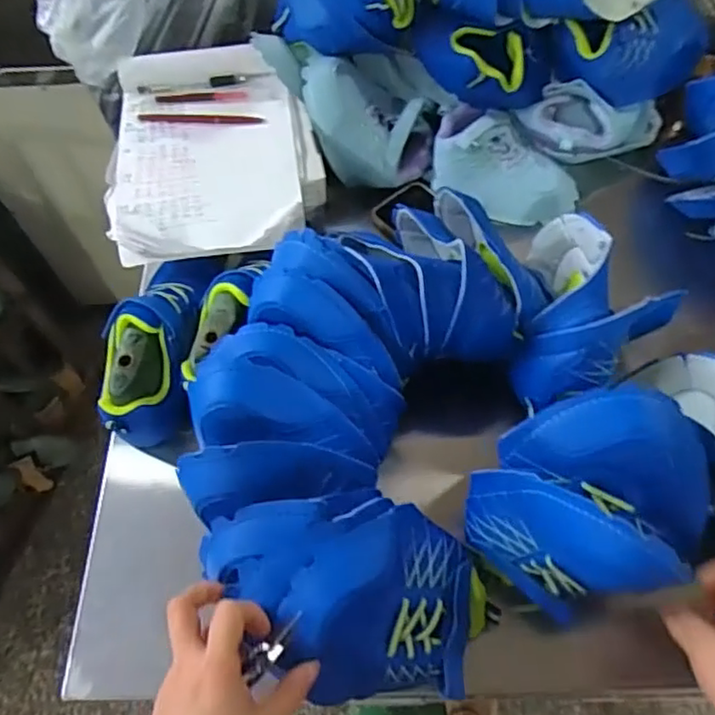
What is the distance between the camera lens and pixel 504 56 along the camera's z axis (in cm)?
72.0

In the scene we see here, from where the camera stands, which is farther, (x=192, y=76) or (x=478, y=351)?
(x=192, y=76)

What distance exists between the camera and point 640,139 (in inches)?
30.00

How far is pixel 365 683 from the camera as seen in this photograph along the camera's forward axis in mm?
438

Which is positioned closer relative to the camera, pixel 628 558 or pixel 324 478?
pixel 628 558

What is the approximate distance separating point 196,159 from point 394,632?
50.9 centimetres

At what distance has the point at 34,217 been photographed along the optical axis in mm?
1268

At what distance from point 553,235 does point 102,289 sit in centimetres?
112.2

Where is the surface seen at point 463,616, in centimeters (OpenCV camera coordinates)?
(7.8, 18.9, 45.8)

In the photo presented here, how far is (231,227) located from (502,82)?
0.341 m

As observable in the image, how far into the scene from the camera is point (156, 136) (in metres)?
0.683

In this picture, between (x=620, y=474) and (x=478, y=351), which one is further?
(x=478, y=351)

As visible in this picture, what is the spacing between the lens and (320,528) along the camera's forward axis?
43.2cm

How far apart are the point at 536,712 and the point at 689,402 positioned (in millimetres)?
863

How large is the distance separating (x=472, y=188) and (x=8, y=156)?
904 millimetres

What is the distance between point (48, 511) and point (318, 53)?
115.2 centimetres

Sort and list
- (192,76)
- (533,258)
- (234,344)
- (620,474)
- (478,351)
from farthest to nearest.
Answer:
(192,76), (533,258), (478,351), (234,344), (620,474)

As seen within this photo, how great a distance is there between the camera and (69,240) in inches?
52.37

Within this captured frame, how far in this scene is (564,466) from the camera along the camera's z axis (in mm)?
465

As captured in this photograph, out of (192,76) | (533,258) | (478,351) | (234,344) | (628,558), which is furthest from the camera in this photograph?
(192,76)

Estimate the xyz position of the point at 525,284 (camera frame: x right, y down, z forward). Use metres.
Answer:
(0.147, -0.064, 0.548)

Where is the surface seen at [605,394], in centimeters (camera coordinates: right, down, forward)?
(17.9, 2.6, 45.2)

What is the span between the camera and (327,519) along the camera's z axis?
1.431 feet
